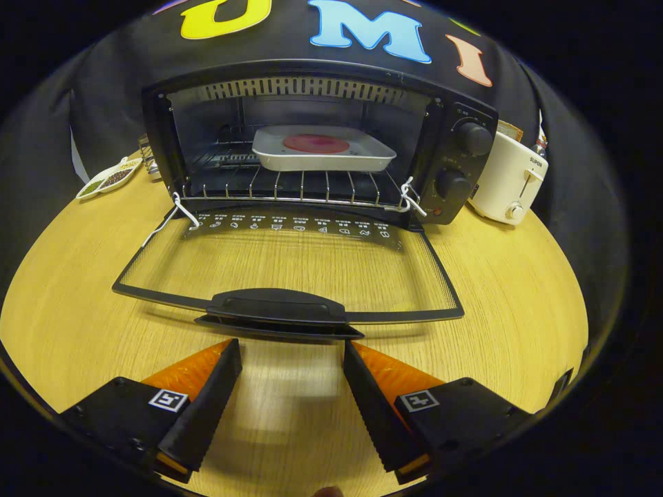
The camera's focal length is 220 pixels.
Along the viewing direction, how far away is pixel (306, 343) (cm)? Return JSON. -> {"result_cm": 14.6}
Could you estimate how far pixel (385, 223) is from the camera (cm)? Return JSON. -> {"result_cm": 23.8}
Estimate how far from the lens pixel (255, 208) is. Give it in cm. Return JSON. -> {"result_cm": 22.7}
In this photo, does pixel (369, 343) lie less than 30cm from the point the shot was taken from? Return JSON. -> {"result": true}
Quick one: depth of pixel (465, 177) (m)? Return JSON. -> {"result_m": 0.198}
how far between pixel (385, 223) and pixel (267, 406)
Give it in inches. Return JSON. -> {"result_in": 8.8}
